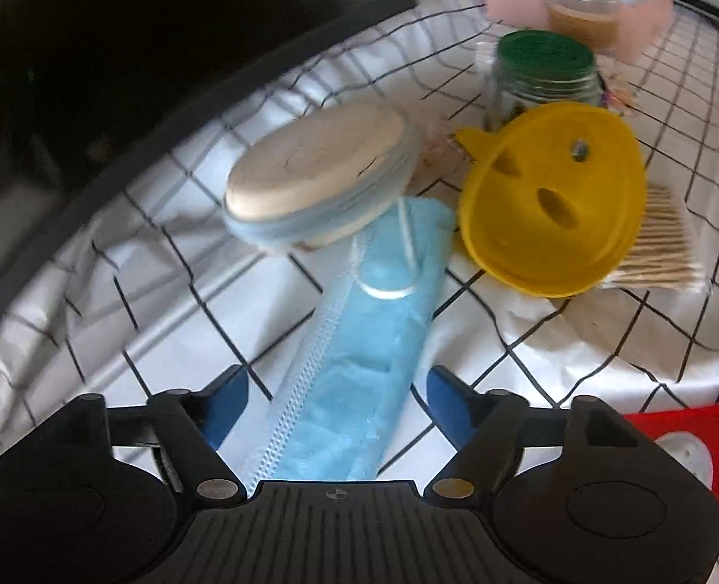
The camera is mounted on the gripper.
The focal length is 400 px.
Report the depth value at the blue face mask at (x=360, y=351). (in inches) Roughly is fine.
6 inches
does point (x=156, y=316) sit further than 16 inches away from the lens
nope
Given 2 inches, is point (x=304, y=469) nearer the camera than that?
nope
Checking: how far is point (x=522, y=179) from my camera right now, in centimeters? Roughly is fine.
18 centimeters
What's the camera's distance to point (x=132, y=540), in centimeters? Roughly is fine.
4 centimeters
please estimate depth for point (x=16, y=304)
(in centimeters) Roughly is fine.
19 centimeters
